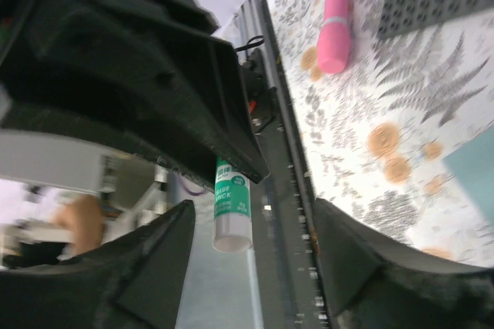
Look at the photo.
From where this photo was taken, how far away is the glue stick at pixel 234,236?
13.9 cm
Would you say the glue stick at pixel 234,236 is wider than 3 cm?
nope
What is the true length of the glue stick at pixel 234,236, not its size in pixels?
4.5 cm
